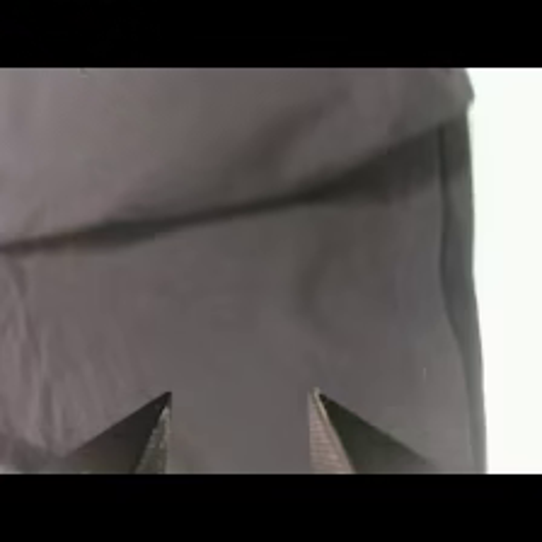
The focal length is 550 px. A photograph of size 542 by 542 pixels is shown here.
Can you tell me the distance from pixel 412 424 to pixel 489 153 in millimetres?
118

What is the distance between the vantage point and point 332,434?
0.535ft

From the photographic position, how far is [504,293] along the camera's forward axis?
20.6 centimetres

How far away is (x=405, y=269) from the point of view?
231mm

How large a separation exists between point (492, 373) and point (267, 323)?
107 mm

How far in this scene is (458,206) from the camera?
210 millimetres

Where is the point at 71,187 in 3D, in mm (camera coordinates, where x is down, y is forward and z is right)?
(-69, 336, -99)

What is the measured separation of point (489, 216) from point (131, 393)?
8.71 inches

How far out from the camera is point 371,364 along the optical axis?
0.253 metres

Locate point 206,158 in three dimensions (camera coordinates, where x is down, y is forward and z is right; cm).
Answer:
(-7.3, 28.2, -1.4)

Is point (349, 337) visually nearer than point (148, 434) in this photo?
No

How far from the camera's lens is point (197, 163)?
0.286 metres

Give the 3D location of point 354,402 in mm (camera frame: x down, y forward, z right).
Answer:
(48, 263, 57)

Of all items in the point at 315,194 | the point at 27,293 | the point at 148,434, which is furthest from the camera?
the point at 27,293

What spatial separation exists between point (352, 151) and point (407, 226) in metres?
0.039

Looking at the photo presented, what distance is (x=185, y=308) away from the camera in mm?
308

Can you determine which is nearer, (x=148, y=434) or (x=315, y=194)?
(x=148, y=434)

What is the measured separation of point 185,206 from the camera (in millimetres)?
298

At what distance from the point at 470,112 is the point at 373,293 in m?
0.082

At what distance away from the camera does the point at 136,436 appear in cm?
15.3

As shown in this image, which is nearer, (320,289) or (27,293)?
(320,289)

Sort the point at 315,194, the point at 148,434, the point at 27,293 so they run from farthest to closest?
the point at 27,293 → the point at 315,194 → the point at 148,434

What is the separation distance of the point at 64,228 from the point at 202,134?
0.378ft
